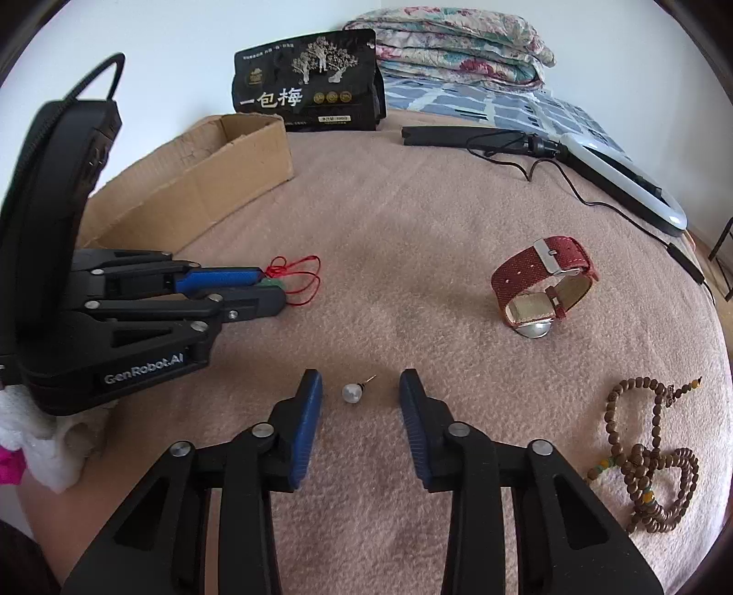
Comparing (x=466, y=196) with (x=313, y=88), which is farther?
(x=313, y=88)

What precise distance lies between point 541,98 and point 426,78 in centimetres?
46.9

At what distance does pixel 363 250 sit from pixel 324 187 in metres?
0.095

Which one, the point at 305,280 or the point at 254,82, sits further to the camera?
the point at 254,82

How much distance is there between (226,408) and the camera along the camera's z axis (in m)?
0.121

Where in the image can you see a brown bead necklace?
(650, 452)

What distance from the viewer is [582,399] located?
10.6cm

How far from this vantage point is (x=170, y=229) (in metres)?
0.181

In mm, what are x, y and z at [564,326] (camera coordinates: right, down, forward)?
(119, 13, 134)

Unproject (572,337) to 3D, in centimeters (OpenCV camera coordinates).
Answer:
(12.2, 1.9, 12.9)

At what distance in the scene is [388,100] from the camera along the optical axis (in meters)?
0.472

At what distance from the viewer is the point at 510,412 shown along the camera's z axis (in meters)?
0.110

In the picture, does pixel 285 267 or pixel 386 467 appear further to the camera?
pixel 285 267

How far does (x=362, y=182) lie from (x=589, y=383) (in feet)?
0.759

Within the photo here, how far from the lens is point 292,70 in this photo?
288mm

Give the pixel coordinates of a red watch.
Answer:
[544,285]

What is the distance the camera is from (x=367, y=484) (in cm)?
9.9

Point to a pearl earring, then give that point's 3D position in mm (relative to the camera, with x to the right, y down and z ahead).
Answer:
(352, 392), at (-3, 38, 118)

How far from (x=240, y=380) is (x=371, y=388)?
6.6cm

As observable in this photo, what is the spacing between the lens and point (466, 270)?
16.4cm
